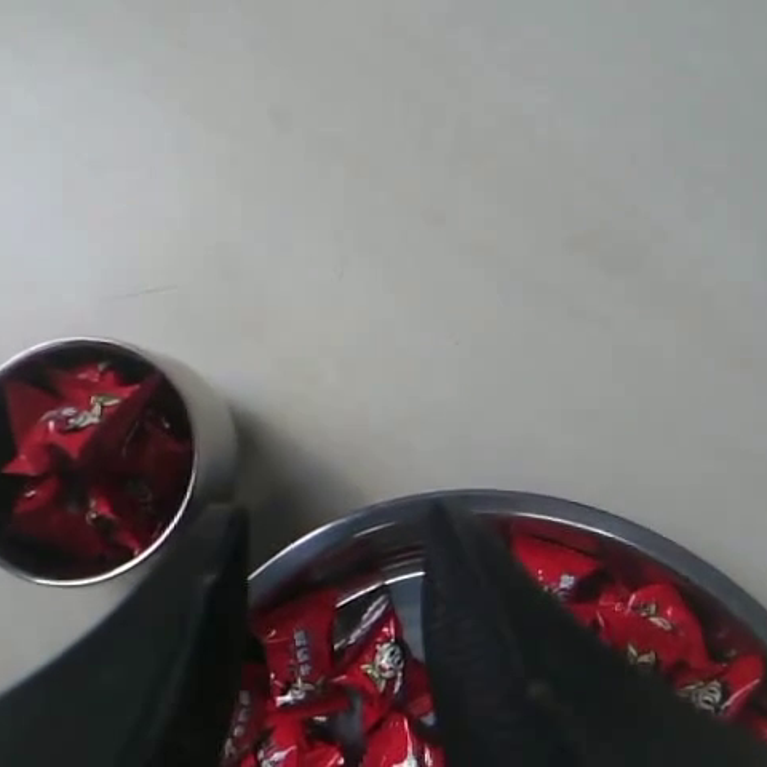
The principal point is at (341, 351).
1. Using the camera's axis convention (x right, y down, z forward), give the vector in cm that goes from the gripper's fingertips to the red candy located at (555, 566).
(7.1, 3.9, 13.8)
